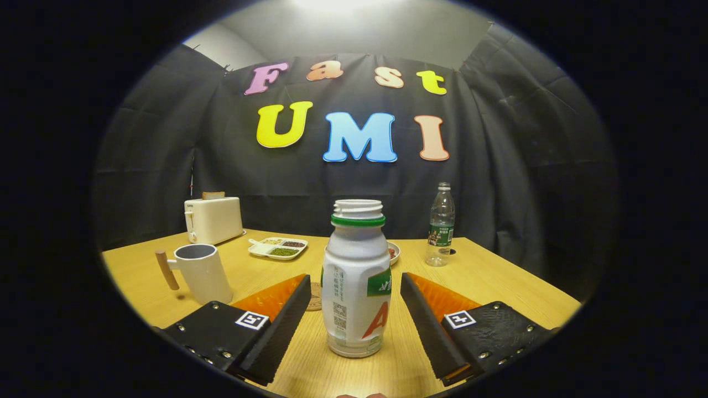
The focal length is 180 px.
> The white plastic bottle located at (x=357, y=282) — depth? (in cm)
11.2 cm.
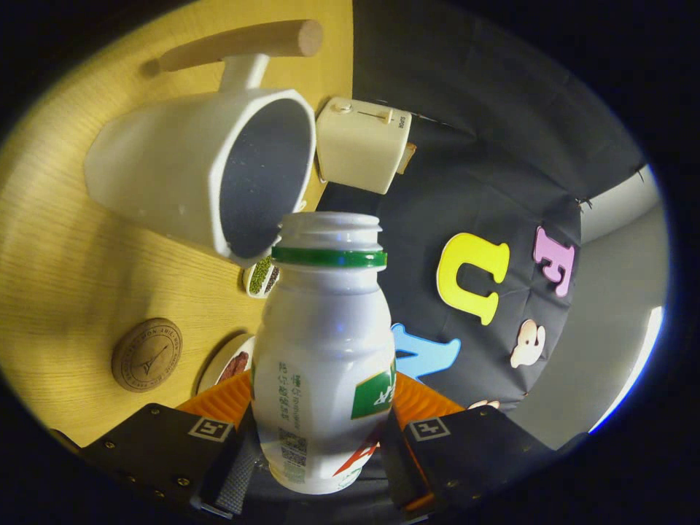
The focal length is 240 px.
> The bottle located at (x=325, y=350) — depth? (in cm)
6.7 cm.
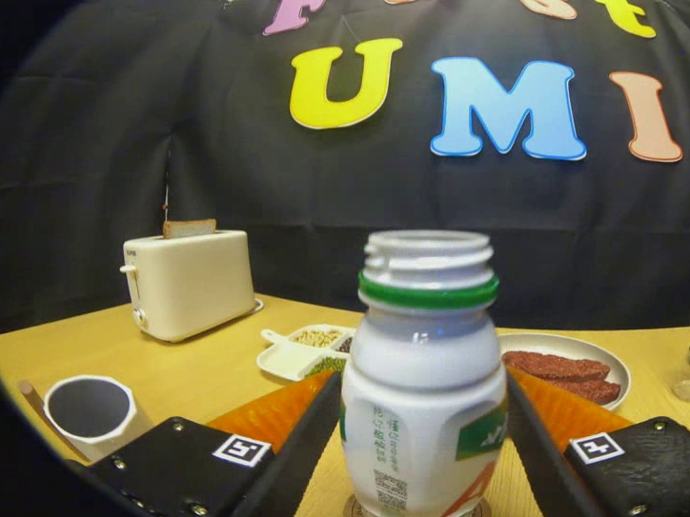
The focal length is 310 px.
> The orange mat located at (x=272, y=412) — depth? (in cm)
10.2 cm.
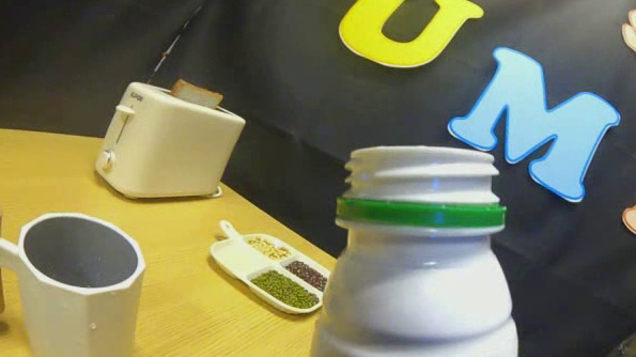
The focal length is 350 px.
> The wooden table located at (x=191, y=348) — depth? (in cm)
22.0 cm.
